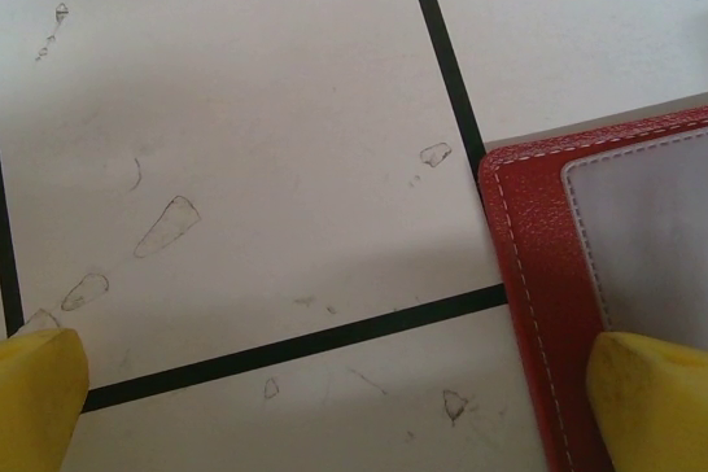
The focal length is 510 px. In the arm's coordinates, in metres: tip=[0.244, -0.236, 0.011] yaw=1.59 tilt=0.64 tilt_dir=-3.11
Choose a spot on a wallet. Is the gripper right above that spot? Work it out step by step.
Wallet: at (537, 245)
Where the gripper would land: (337, 351)
Error right in the picture ≈ 0.038 m
Error up in the picture ≈ 0.020 m
Picture right, in the arm's axes = (cos(yaw), sin(yaw)) = (cos(1.59), sin(1.59)) = (-0.019, 1.000)
Picture up, in the arm's axes = (-sin(yaw), cos(yaw)) = (-1.000, -0.019)
Move = error right * picture right + error up * picture up = 0.038 * (-0.019, 1.000) + 0.020 * (-1.000, -0.019) = (-0.021, 0.038) m
New position = tip + move = (0.244, -0.236) + (-0.021, 0.038) = (0.223, -0.198) m
Length of the move = sqrt((-0.021)^2 + 0.038^2) = 0.043 m
Lined up (within 0.02 m)? 0.043 >= 0.02, so no
